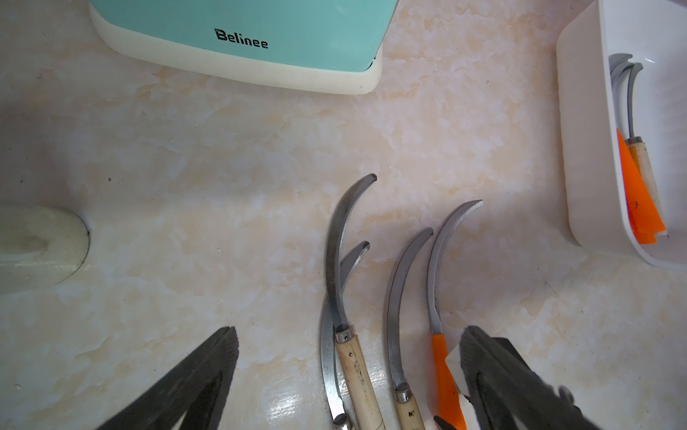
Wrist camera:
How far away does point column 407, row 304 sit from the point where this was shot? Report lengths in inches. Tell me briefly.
It's roughly 10.6 inches from the lens.

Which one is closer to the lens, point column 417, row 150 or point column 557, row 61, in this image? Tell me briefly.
The nearer one is point column 417, row 150.

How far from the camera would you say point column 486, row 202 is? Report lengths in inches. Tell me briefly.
Somewhere near 12.2 inches.

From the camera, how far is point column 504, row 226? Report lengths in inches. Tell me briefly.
12.2 inches.

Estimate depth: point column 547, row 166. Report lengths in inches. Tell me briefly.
Somewhere near 13.4 inches.

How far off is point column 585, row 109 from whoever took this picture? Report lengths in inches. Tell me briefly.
Somewhere near 12.2 inches.

